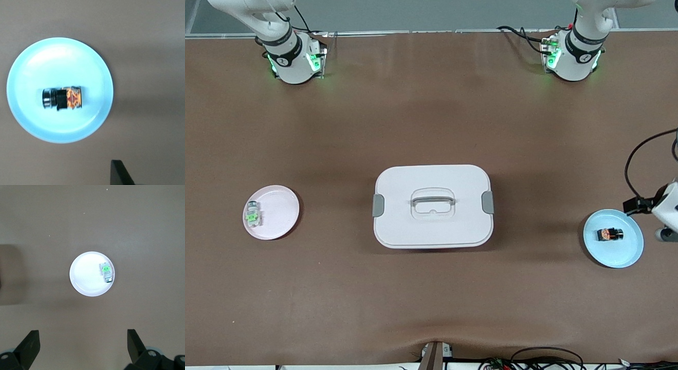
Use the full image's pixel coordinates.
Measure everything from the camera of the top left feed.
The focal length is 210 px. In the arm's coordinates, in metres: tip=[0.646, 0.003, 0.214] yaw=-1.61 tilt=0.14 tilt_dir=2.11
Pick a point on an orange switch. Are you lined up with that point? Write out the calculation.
Orange switch: at (62, 98)
Spot straight below the gripper: (71, 108)
Gap right in the image ≈ -0.012 m
Gap up in the image ≈ 0.024 m
Image right, in the arm's axes = (cos(yaw), sin(yaw)) = (cos(-1.61), sin(-1.61)) = (-0.039, -0.999)
Image up, in the arm's axes = (-sin(yaw), cos(yaw)) = (0.999, -0.039)
Move = gap right · image right + gap up · image up = -0.012 · (-0.039, -0.999) + 0.024 · (0.999, -0.039) = (0.024, 0.011) m
New position = tip + move = (0.646, 0.003) + (0.024, 0.011) = (0.670, 0.014) m
Distance to move = √(0.024² + 0.011²) = 0.026 m
Lined up (within 0.02 m)? 0.026 ≥ 0.02, so no
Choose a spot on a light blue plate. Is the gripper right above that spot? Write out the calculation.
Light blue plate: at (24, 70)
Spot straight below the gripper: (71, 108)
Gap right in the image ≈ -0.083 m
Gap up in the image ≈ 0.071 m
Image right, in the arm's axes = (cos(yaw), sin(yaw)) = (cos(-1.61), sin(-1.61)) = (-0.039, -0.999)
Image up, in the arm's axes = (-sin(yaw), cos(yaw)) = (0.999, -0.039)
Move = gap right · image right + gap up · image up = -0.083 · (-0.039, -0.999) + 0.071 · (0.999, -0.039) = (0.074, 0.080) m
New position = tip + move = (0.646, 0.003) + (0.074, 0.080) = (0.720, 0.083) m
Distance to move = √(0.074² + 0.080²) = 0.109 m
Lined up (within 0.02 m)? 0.109 ≥ 0.02, so no
